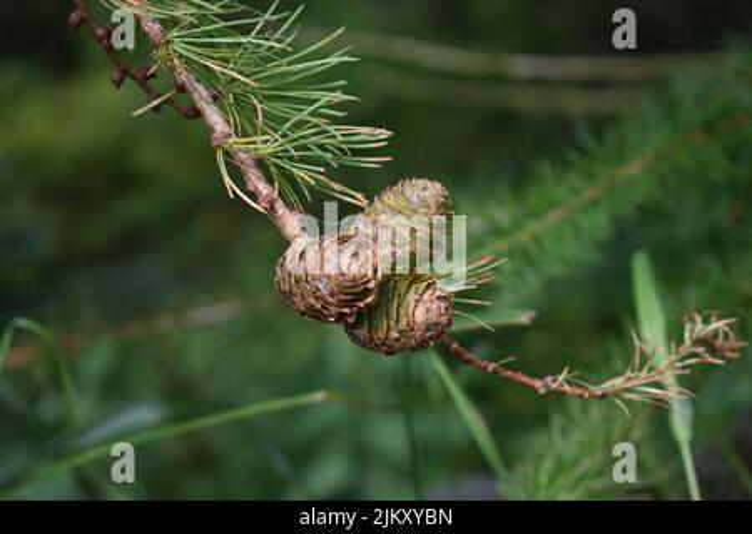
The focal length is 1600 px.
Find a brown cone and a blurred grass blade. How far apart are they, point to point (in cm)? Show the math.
Brown cone: at (405, 317), depth ≈ 36.4 cm
Blurred grass blade: at (181, 431), depth ≈ 51.1 cm
Difference in the image plane ≈ 8.0 cm
Depth difference = 51.1 - 36.4 = 14.7 cm
Total distance = √(difference in the image plane² + depth difference²) = √(8.0² + 14.7²) = 16.7 cm
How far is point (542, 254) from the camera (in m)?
0.595
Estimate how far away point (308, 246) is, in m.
0.363
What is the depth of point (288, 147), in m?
0.383
